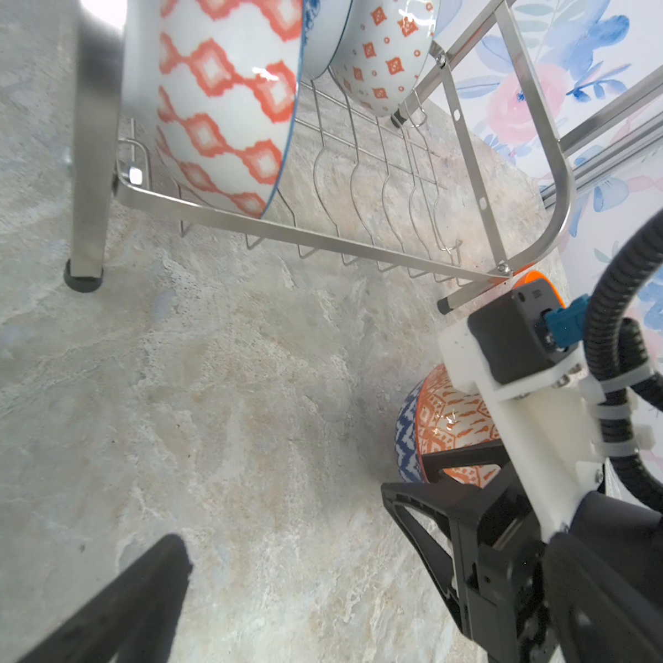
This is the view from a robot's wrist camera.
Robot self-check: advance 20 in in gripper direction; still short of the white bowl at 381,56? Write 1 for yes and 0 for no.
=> 0
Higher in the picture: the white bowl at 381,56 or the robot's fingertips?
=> the white bowl at 381,56
